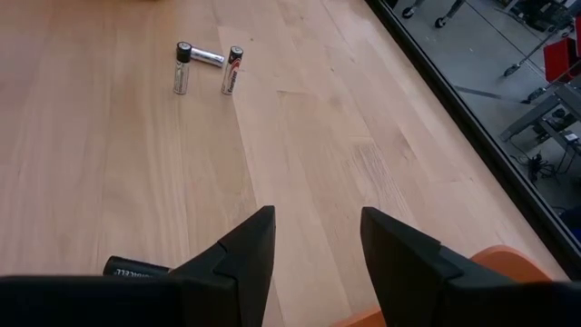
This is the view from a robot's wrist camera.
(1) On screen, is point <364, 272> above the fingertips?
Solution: No.
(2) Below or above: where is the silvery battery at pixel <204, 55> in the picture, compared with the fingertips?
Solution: In the picture, the silvery battery at pixel <204, 55> is above the fingertips.
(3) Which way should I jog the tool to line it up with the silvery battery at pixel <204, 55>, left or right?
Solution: From what I can see, left.
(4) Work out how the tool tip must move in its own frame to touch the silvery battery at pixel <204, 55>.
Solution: Move the gripper 3.5 in left, 2.2 in up and 7.2 in forward.
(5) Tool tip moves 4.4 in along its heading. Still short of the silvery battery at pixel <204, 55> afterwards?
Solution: Yes.
